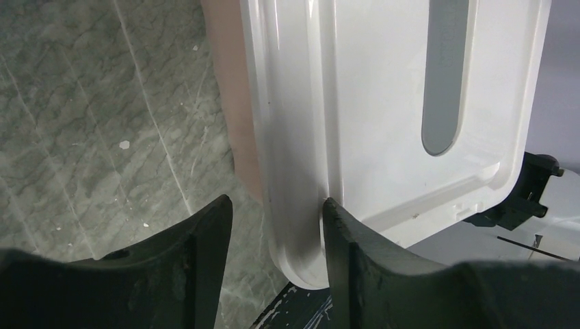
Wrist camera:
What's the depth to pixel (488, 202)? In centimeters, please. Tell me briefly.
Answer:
The z-distance from the camera to pixel (488, 202) is 21.6cm.
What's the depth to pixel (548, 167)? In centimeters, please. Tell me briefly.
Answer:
The z-distance from the camera to pixel (548, 167) is 29.7cm.
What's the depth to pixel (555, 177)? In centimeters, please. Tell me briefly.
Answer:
The z-distance from the camera to pixel (555, 177) is 29.4cm.
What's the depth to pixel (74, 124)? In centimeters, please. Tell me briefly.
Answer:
The z-distance from the camera to pixel (74, 124) is 21.0cm.
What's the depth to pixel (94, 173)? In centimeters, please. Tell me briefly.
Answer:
The z-distance from the camera to pixel (94, 173) is 22.1cm.
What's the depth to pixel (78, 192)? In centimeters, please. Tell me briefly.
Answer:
The z-distance from the camera to pixel (78, 192) is 21.8cm.
